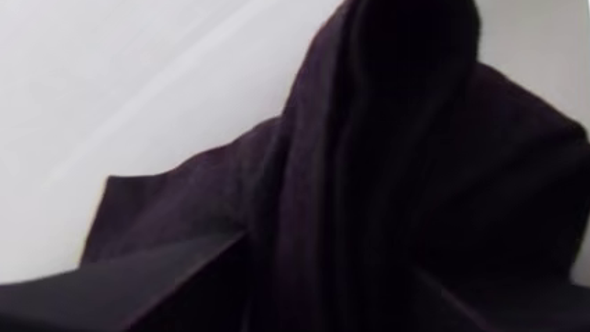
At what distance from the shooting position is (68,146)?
1.249ft

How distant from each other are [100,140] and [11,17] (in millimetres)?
135

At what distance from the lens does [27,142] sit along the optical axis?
364mm

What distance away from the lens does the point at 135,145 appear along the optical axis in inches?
15.87

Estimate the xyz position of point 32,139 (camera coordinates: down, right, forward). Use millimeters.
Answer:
(-17, -224, 365)

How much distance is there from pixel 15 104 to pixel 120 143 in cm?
9.9

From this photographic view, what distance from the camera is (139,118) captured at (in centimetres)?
38.6

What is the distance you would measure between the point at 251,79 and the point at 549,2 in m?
0.32

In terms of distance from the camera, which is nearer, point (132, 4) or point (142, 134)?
point (132, 4)

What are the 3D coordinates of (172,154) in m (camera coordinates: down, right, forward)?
(-0.009, -0.111, 0.425)

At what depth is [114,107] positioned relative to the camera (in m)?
0.37

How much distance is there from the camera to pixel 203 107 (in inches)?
15.73

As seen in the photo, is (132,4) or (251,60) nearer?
(132,4)

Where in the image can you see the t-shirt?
(364, 172)

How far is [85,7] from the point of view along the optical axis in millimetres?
304

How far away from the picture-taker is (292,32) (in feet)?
1.23

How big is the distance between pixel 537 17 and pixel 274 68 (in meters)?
0.29
